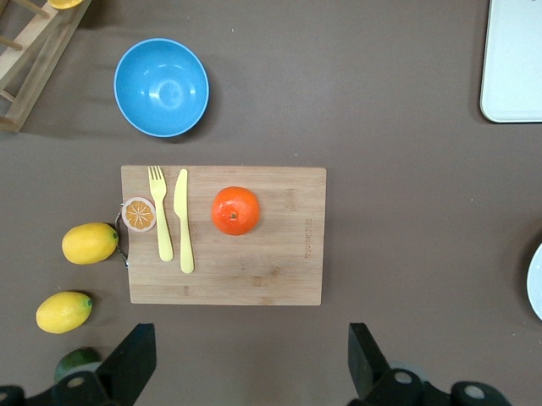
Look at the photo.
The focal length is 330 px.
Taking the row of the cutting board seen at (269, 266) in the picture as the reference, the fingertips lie below it.
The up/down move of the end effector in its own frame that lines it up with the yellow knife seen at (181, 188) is 0.060 m up.
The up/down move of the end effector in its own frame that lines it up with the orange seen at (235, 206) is 0.034 m up.
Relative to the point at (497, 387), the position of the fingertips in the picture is higher.
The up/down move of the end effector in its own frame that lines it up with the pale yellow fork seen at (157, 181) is 0.071 m up.
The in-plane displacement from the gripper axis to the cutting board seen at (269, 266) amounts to 0.003 m right and 0.071 m down.
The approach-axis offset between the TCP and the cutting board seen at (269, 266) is 0.383 m.
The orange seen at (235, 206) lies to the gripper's left.
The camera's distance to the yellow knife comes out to 0.526 m.
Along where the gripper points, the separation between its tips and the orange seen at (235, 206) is 0.318 m.
